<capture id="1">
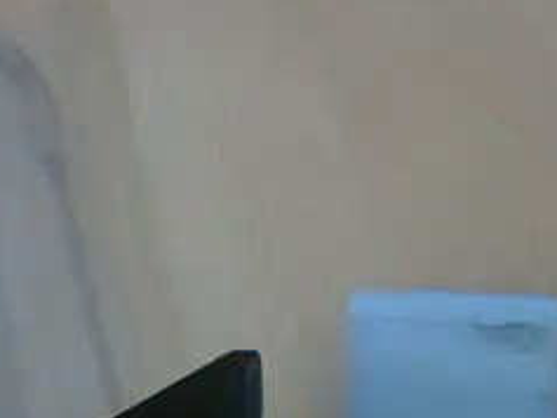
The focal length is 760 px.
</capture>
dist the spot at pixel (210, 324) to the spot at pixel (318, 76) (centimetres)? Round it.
5 centimetres
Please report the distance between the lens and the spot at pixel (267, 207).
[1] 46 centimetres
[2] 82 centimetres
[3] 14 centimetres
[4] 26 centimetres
3
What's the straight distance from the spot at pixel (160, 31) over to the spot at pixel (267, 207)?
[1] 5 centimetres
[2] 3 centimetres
1
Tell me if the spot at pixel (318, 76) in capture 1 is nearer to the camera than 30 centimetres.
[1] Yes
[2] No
1
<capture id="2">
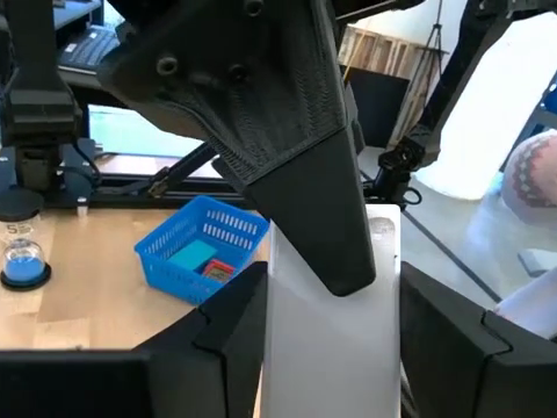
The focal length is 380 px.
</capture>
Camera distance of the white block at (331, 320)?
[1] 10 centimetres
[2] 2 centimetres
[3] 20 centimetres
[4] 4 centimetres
1
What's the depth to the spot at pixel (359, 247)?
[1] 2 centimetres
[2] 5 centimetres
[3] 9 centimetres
3
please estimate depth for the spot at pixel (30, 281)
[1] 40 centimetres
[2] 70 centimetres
1
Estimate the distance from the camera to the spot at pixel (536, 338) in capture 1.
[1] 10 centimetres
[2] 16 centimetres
1
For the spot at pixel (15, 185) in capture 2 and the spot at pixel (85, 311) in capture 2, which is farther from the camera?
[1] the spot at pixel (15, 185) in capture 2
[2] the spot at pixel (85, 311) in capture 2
1
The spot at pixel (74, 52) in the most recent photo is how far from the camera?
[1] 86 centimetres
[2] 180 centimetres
1
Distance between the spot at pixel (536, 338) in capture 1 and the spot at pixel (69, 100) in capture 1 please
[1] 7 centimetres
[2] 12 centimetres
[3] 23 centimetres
2
